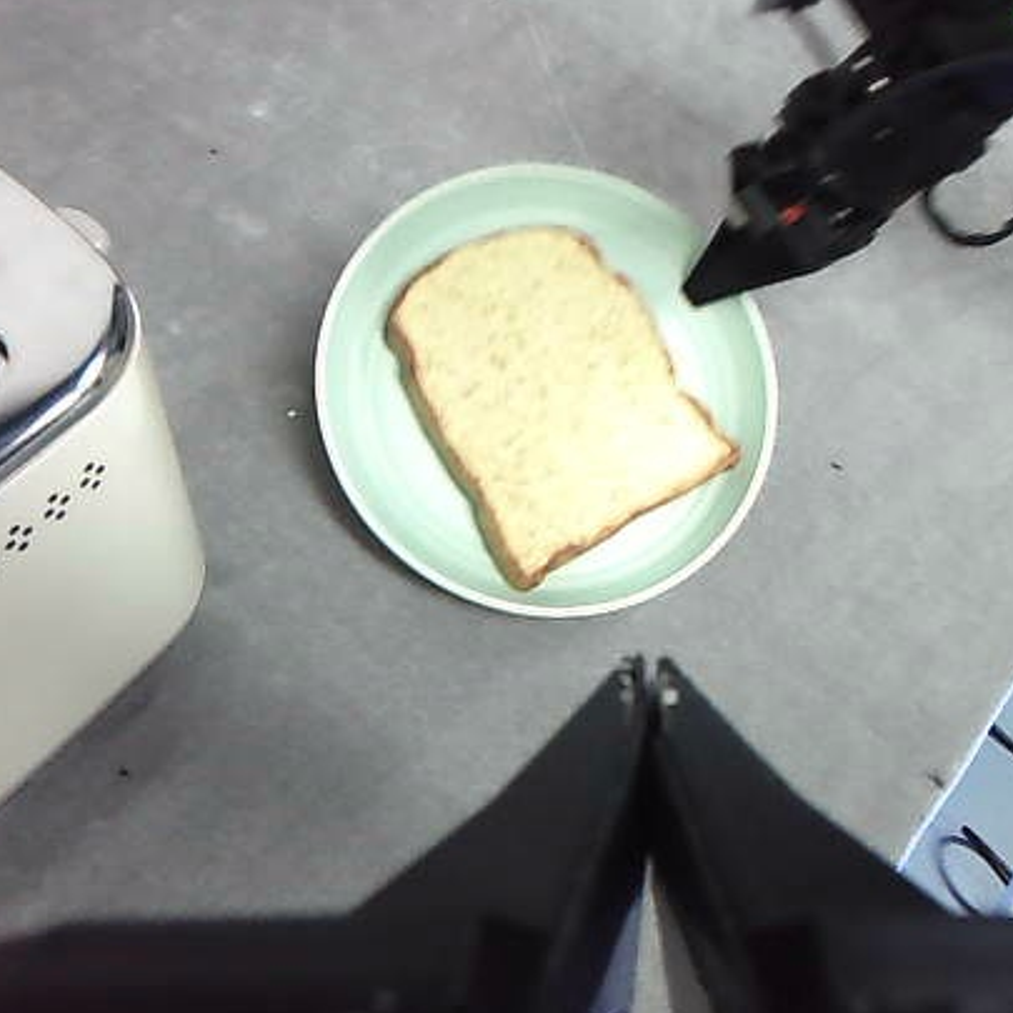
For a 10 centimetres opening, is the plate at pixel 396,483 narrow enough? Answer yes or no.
No.
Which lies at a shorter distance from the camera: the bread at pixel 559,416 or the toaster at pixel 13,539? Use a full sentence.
Out of the bread at pixel 559,416 and the toaster at pixel 13,539, closest to the camera is the toaster.
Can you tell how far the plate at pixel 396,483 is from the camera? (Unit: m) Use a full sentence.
The plate at pixel 396,483 appears at a camera distance of 0.510 metres.
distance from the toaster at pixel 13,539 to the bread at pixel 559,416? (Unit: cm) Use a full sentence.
Taking depth into account, the toaster at pixel 13,539 and the bread at pixel 559,416 are 25.0 centimetres apart.
